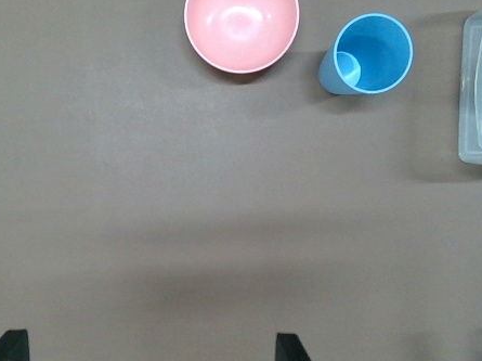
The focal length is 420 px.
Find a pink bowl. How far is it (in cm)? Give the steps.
Position in the image: (242, 14)
Edge pixels: (184, 15), (299, 15)
Apparent span = 299 - 184 = 115 px
Physical span ~ 13.7 cm
Depth = focal length * physical span / apparent span = 420 * 13.7 / 115 = 50.0 cm
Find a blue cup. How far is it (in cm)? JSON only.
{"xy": [367, 55], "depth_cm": 51.6}
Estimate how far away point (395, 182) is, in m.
0.557
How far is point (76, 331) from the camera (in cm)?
58.6
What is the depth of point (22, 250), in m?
0.579
